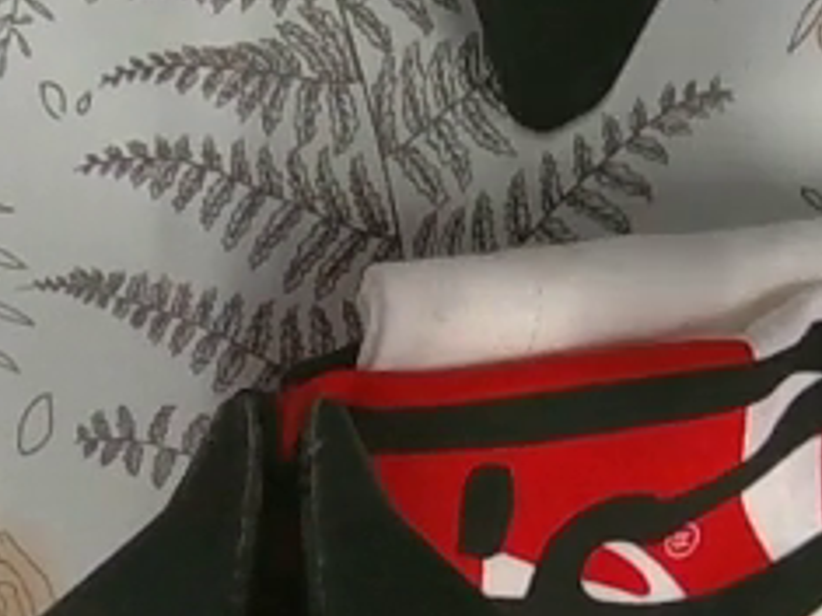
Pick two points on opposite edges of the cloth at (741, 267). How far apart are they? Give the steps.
Physical size ≈ 1.2 cm
Endpoints: (737, 228), (747, 322)
Apparent size = sqrt((747 - 737)^2 + (322 - 228)^2) = 95 px
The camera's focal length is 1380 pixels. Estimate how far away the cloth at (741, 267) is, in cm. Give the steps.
Distance from the camera = focal length * physical size / apparent size = 1380 * 1.2 / 95 = 17.4 cm
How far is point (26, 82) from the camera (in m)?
0.191
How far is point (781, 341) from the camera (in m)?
0.177
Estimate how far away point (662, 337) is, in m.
0.178
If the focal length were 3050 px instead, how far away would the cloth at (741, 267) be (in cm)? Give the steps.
Distance from the camera = focal length * physical size / apparent size = 3050 * 1.2 / 95 = 38.5 cm
